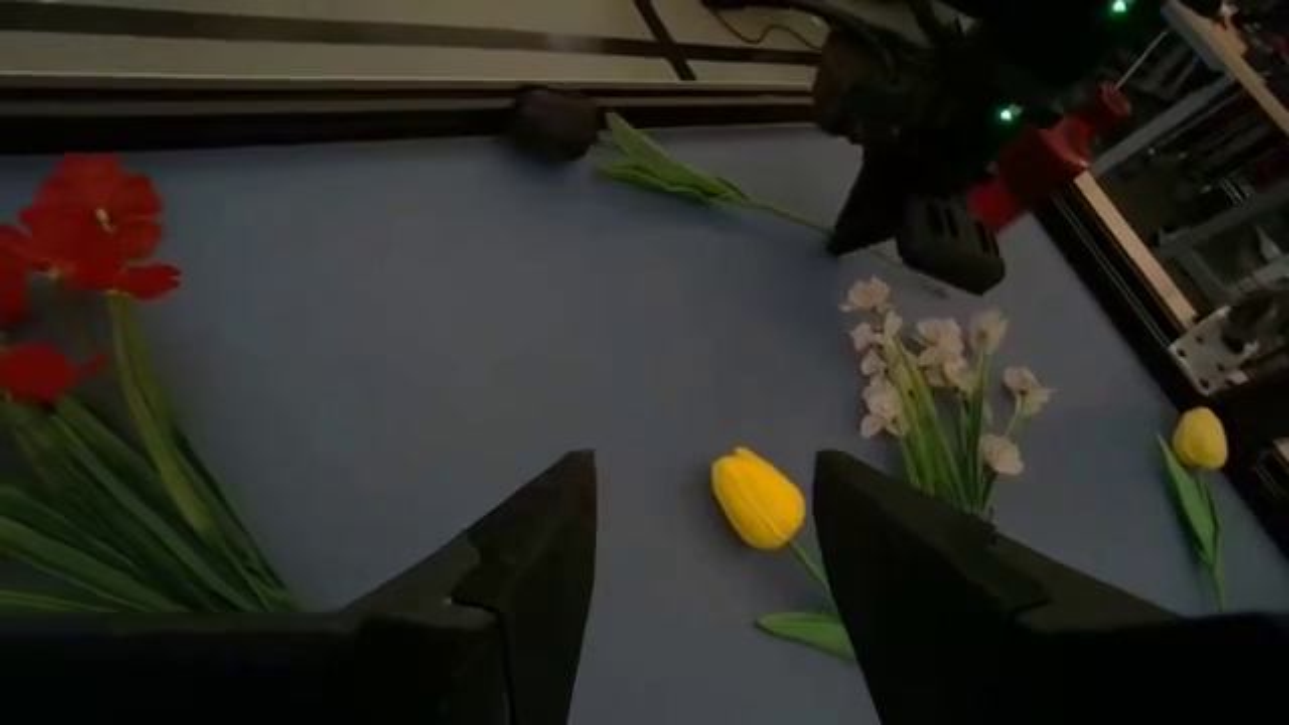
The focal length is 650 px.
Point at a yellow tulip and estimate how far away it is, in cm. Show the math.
Pixel: (758, 496)
Opposite edges: (717, 461), (792, 536)
Span in pixels = √((792 − 717)² + (536 − 461)²) = 106 px
Physical span ≈ 4.6 cm
Depth = focal length × physical span / span in pixels = 650 × 4.6 / 106 = 28.2 cm
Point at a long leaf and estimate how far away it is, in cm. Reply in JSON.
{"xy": [816, 631], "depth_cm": 29.4}
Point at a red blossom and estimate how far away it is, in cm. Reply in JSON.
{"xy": [37, 371], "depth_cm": 20.0}
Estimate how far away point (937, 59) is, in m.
0.31
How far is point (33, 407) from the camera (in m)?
0.19
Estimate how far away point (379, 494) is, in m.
0.24
